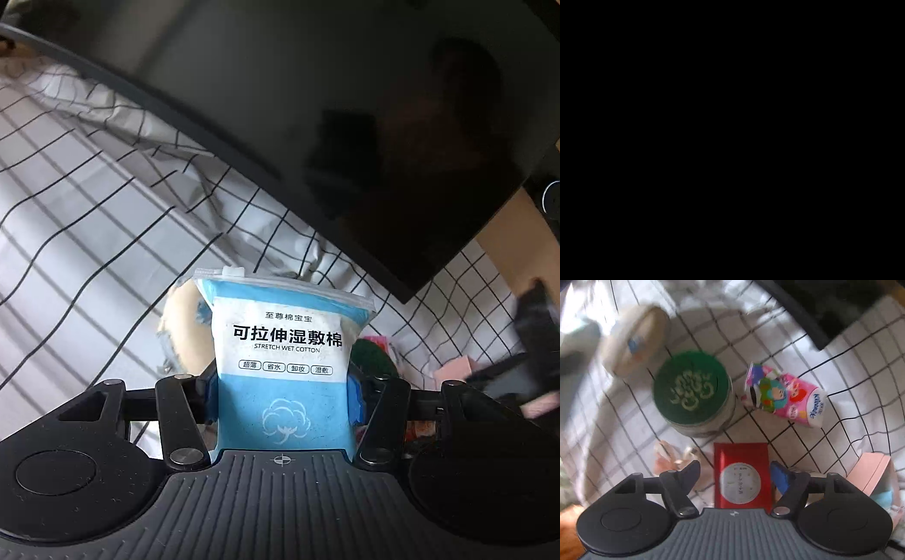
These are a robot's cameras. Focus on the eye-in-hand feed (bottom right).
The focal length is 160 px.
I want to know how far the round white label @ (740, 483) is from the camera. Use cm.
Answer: 17.5 centimeters
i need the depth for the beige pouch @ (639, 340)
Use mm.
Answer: 135 millimeters
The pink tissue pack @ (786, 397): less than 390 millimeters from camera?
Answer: Yes
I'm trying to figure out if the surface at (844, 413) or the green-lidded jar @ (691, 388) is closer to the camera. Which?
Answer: The green-lidded jar @ (691, 388)
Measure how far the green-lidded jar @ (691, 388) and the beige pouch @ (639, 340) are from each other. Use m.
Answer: 0.089 meters
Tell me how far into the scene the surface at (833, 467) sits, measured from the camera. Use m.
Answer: 0.202 meters
